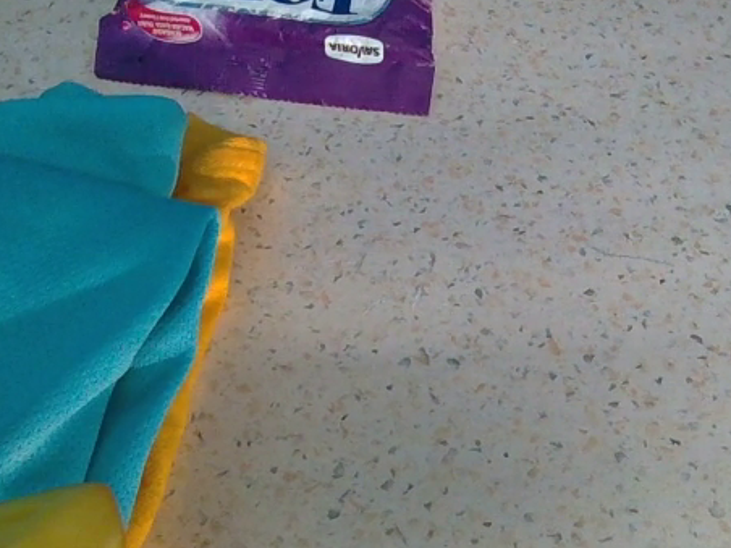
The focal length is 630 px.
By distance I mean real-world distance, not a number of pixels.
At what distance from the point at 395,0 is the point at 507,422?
17.1 centimetres

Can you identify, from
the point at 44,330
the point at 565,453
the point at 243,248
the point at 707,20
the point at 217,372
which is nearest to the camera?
the point at 44,330

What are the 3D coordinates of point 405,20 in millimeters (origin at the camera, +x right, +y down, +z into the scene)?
(16, -99, 248)

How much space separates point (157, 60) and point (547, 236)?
0.169 meters

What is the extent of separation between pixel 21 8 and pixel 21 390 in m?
0.238

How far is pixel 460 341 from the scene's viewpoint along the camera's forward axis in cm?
19.3

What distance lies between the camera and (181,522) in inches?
6.64

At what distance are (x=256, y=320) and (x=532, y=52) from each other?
0.164 metres

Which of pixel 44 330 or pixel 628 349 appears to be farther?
pixel 628 349

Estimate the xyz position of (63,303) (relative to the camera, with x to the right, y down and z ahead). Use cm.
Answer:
(-6.2, 0.6, 13.6)

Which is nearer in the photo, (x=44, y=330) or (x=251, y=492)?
(x=44, y=330)

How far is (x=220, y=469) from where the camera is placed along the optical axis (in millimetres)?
176

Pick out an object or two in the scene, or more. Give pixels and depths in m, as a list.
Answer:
- orange t-shirt (220, 172): 0.205 m
- table (584, 309): 0.196 m
- folded teal t-shirt (18, 325): 0.133 m

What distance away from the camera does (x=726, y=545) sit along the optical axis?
0.507 feet

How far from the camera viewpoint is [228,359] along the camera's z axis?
0.194 metres

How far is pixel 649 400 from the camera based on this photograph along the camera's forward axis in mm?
178

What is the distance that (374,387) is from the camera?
7.32 inches

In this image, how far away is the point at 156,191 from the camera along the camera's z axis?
0.166 meters
